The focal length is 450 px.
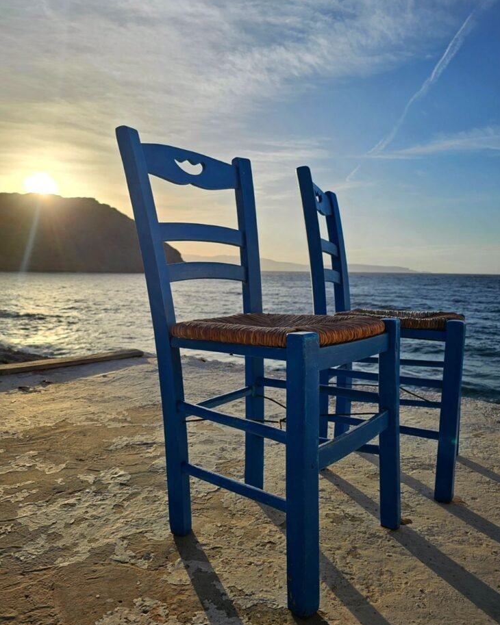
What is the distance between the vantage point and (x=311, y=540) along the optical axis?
1009 mm

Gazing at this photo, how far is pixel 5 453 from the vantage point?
187 centimetres

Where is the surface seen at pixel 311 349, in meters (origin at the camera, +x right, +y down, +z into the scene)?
(0.14, 0.08, 0.99)

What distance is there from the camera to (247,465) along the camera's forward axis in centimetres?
158

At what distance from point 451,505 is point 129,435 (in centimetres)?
140

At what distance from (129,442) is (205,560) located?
943 millimetres

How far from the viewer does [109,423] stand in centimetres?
227

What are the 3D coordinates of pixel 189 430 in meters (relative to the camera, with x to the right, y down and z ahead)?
(-0.30, 0.58, 2.19)

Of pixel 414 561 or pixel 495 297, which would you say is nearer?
pixel 414 561

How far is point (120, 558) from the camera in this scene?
1.20 metres

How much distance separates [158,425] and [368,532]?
3.99 feet

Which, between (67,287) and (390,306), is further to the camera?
(67,287)

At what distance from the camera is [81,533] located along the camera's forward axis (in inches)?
52.0

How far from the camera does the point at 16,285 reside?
3723cm

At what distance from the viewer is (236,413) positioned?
97.6 inches

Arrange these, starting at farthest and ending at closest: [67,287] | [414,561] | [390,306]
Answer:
[67,287] → [390,306] → [414,561]

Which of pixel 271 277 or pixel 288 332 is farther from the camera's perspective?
pixel 271 277

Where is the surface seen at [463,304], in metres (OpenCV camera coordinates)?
(12.47, -0.48, 26.29)

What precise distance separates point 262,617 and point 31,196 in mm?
81539

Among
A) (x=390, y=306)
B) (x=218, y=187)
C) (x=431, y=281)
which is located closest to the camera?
(x=218, y=187)

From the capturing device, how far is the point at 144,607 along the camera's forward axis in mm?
1005

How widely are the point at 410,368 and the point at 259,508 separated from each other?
741 cm

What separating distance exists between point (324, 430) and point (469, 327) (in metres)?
15.7
